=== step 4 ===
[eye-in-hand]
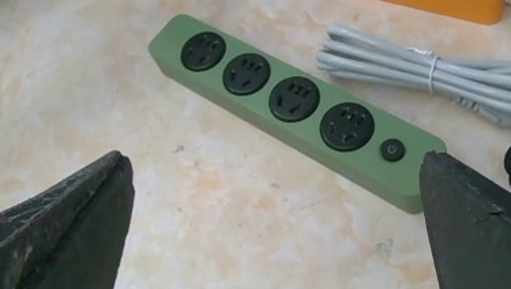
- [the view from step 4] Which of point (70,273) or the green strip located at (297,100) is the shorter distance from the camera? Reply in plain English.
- Pretty sure it's point (70,273).
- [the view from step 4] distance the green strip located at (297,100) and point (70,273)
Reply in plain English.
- I'd say 31.2 centimeters.
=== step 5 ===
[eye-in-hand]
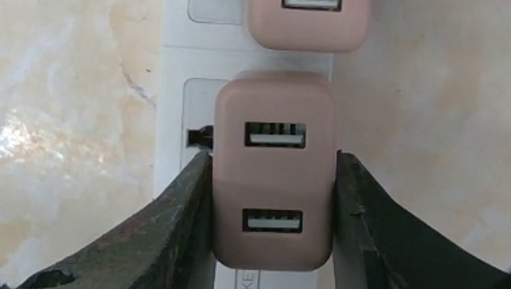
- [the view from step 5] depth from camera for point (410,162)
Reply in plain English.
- It's about 20.2 centimeters away.
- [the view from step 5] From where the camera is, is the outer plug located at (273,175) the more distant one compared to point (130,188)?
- No
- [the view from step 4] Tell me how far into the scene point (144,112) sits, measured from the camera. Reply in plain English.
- That's 48.4 centimeters.
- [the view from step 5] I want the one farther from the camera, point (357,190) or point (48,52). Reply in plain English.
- Point (48,52) lies farther out.
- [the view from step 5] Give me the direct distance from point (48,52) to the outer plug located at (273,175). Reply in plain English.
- Best guess: 10.5 centimeters.
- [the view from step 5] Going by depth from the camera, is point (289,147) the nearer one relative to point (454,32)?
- Yes
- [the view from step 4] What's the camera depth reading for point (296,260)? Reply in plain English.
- 39.3 centimeters from the camera.
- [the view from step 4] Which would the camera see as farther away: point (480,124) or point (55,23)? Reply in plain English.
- I think point (55,23).
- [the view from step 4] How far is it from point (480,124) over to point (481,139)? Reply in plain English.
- Best guess: 1.2 centimeters.
